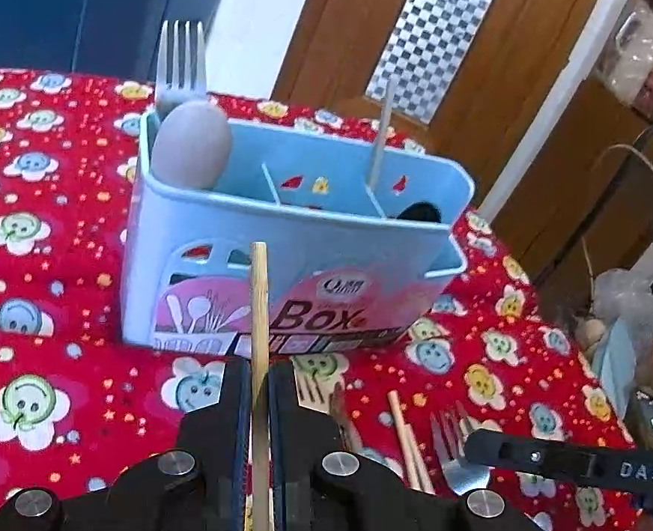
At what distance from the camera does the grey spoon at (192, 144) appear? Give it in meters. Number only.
0.148

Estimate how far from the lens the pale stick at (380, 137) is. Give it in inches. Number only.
9.7

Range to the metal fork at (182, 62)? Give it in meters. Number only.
0.190

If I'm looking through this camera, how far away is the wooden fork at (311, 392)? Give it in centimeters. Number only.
24.5

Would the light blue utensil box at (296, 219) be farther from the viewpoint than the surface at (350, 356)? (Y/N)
N

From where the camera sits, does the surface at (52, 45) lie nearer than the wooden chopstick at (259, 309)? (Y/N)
N

